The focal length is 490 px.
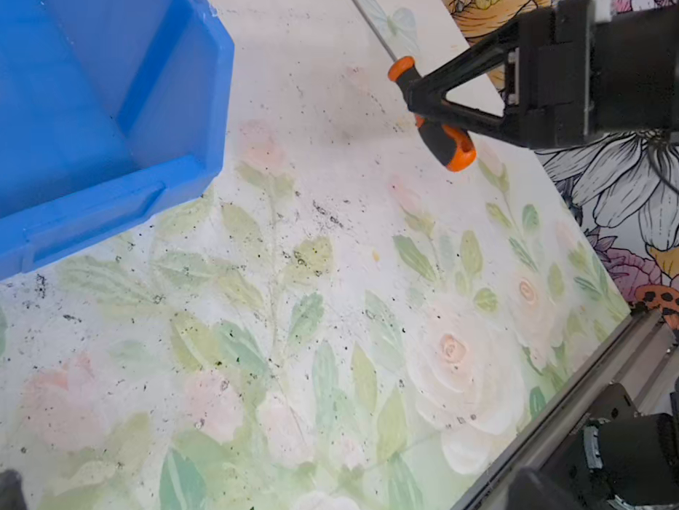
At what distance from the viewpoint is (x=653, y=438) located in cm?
43.0

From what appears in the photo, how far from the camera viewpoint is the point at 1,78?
10.42 inches

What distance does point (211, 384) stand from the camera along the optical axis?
0.925 ft

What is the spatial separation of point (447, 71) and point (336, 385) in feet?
0.66

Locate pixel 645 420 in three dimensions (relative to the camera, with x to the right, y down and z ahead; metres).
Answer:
(0.243, 0.122, 0.445)

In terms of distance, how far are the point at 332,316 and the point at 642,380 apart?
1.364 feet

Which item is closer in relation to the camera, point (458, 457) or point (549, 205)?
point (458, 457)

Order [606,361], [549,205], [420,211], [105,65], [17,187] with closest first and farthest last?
[17,187] < [105,65] < [420,211] < [606,361] < [549,205]

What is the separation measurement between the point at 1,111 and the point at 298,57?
272mm

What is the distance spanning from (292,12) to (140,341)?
35.6 cm

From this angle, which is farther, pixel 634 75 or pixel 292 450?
pixel 292 450

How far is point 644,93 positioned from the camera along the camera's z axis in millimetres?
256

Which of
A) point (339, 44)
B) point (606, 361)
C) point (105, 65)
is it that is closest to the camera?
point (105, 65)

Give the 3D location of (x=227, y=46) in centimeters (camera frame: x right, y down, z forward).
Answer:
(-5.7, -9.8, 23.5)

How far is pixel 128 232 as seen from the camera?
28.3cm

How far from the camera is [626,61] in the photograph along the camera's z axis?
10.02 inches

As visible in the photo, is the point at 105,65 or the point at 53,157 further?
the point at 105,65

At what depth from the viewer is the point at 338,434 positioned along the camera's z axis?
0.33 m

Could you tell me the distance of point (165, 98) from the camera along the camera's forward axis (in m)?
0.27

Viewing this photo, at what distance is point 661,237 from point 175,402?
2.162 ft

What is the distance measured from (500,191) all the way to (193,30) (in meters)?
0.44

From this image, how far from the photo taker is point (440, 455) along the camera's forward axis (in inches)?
14.69

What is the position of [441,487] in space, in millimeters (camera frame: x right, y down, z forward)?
(66, 148, 362)
